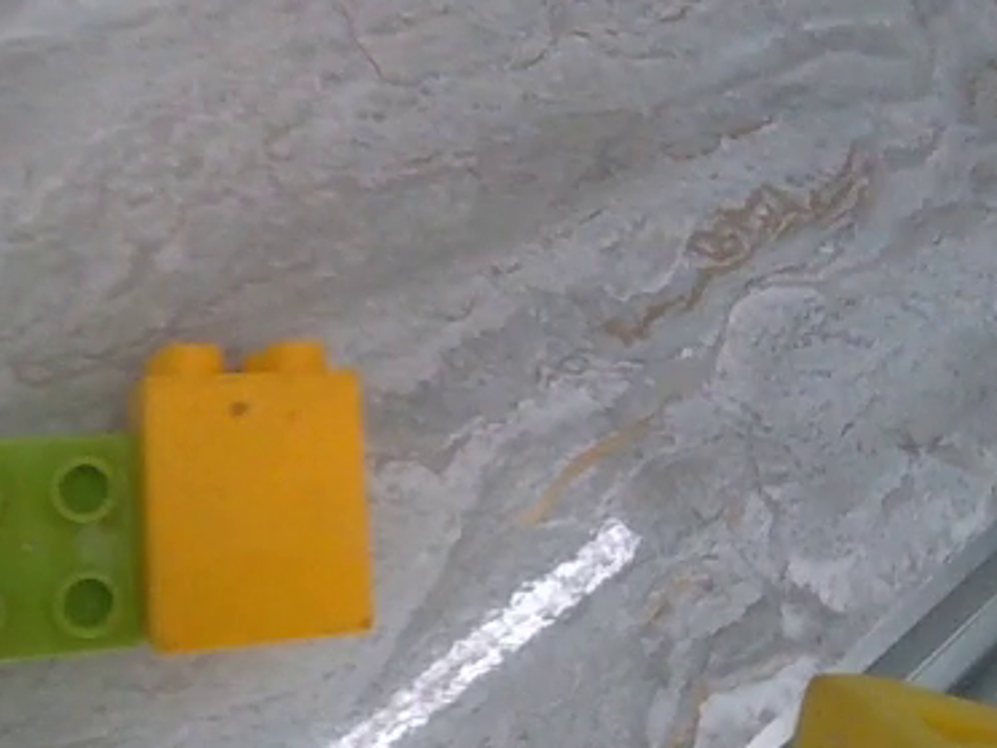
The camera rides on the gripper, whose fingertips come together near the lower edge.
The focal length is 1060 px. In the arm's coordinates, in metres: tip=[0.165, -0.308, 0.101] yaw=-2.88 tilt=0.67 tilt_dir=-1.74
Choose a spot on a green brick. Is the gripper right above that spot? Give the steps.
Green brick: pixel (30, 548)
Going straight down, the gripper lands at: (233, 651)
Error right in the image ≈ -0.027 m
Error up in the image ≈ 0.014 m
Image right, in the arm's axes = (cos(yaw), sin(yaw)) = (cos(-2.88), sin(-2.88)) = (-0.966, -0.259)
Image up, in the arm's axes = (-sin(yaw), cos(yaw)) = (0.259, -0.966)
Move = error right * image right + error up * image up = -0.027 * (-0.966, -0.259) + 0.014 * (0.259, -0.966) = (0.030, -0.007) m
New position = tip + move = (0.165, -0.308) + (0.030, -0.007) = (0.195, -0.315) m
Distance to move = sqrt(0.030^2 + (-0.007)^2) = 0.031 m
Lined up (within 0.02 m)? 0.031 >= 0.02, so no
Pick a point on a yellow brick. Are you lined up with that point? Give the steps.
Yellow brick: pixel (253, 500)
Going straight down, the gripper lands at: (233, 651)
Error right in the image ≈ 0.003 m
Error up in the image ≈ 0.021 m
Image right, in the arm's axes = (cos(yaw), sin(yaw)) = (cos(-2.88), sin(-2.88)) = (-0.966, -0.259)
Image up, in the arm's axes = (-sin(yaw), cos(yaw)) = (0.259, -0.966)
Move = error right * image right + error up * image up = 0.003 * (-0.966, -0.259) + 0.021 * (0.259, -0.966) = (0.003, -0.021) m
New position = tip + move = (0.165, -0.308) + (0.003, -0.021) = (0.168, -0.329) m
Distance to move = sqrt(0.003^2 + (-0.021)^2) = 0.021 m
Lined up (within 0.02 m)? 0.021 >= 0.02, so no
